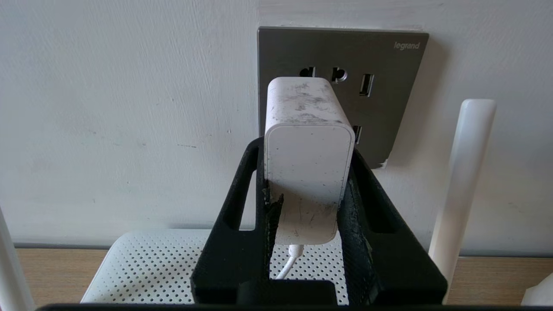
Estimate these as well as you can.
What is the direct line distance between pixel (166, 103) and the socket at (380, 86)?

About 127mm.

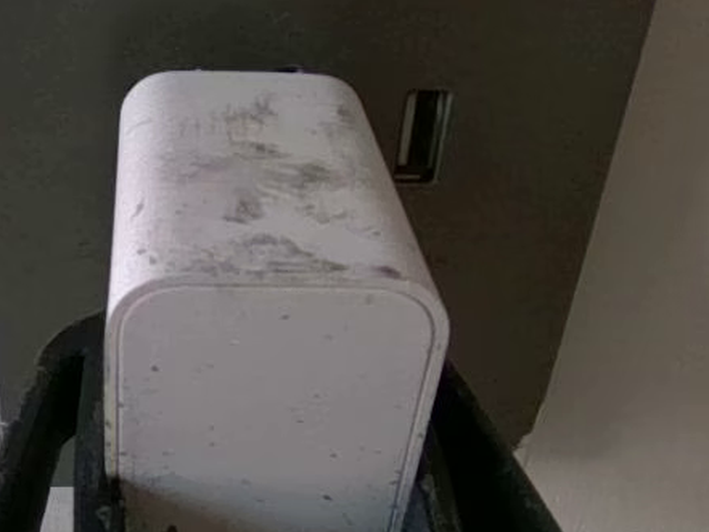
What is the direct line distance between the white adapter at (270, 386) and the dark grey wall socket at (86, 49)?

About 58mm.

